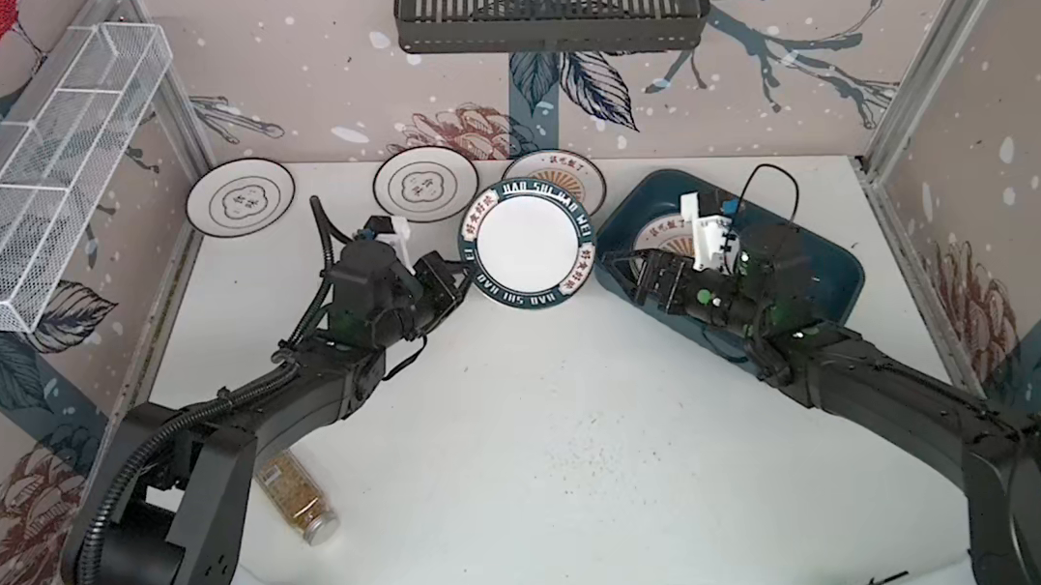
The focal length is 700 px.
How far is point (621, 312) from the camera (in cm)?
103.3
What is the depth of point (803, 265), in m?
0.668
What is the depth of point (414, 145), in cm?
123.1
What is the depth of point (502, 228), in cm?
91.9
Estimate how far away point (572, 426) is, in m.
0.927
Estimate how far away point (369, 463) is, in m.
0.887
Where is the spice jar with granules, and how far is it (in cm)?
(302, 506), 81.7 cm
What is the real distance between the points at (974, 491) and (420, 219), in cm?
83.6
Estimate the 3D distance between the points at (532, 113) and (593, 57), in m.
0.145
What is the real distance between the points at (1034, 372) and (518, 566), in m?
0.694
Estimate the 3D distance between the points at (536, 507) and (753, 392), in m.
0.335
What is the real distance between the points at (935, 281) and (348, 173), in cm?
97.2
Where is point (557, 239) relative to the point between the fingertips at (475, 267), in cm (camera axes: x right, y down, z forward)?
10.6, -3.5, 2.8
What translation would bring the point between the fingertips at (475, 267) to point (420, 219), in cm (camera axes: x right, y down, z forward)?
-9.9, -6.4, 25.5
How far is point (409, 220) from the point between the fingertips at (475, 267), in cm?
28.5
